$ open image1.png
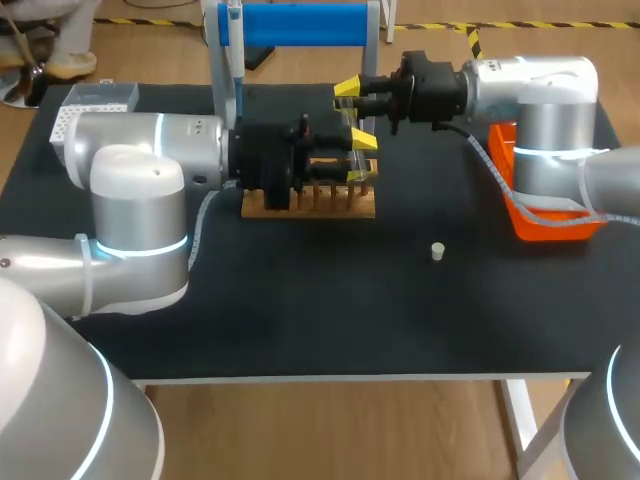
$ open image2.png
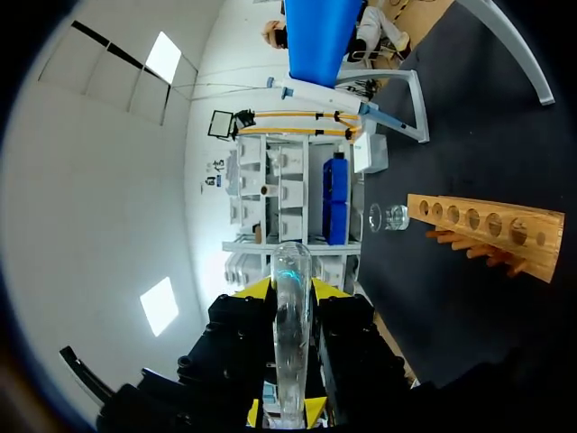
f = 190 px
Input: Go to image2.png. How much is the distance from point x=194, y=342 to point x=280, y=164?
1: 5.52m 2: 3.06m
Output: 2
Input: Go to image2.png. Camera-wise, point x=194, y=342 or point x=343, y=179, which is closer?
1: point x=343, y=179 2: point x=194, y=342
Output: 1
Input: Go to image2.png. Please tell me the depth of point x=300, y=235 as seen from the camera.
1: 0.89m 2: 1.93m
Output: 2
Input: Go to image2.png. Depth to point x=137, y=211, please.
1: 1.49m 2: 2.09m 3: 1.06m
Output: 1
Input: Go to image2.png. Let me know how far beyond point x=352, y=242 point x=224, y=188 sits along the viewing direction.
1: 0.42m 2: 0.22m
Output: 1
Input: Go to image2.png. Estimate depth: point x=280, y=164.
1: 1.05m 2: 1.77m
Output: 2
